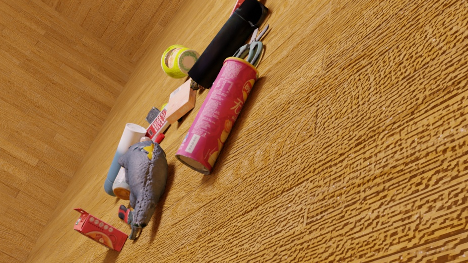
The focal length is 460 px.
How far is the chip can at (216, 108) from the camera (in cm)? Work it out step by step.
Edge pixels: (245, 60), (190, 167)
Actual span across the view ~ 21.9 cm
Span in the image = sqrt((245 - 190)**2 + (167 - 60)**2) = 120 px
Depth = focal length * actual span / span in the image = 460 * 21.9 / 120 = 84.0 cm
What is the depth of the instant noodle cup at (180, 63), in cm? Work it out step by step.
Edge pixels: (186, 47), (169, 76)
Actual span across the view ~ 10.6 cm
Span in the image = sqrt((186 - 169)**2 + (76 - 47)**2) = 34 px
Depth = focal length * actual span / span in the image = 460 * 10.6 / 34 = 143.4 cm
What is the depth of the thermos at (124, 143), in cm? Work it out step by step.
Edge pixels: (133, 123), (114, 196)
Actual span across the view ~ 22.2 cm
Span in the image = sqrt((133 - 114)**2 + (196 - 123)**2) = 75 px
Depth = focal length * actual span / span in the image = 460 * 22.2 / 75 = 136.2 cm
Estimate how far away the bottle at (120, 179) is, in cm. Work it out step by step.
Edge pixels: (142, 136), (119, 199)
Actual span across the view ~ 17.9 cm
Span in the image = sqrt((142 - 119)**2 + (199 - 136)**2) = 67 px
Depth = focal length * actual span / span in the image = 460 * 17.9 / 67 = 122.9 cm
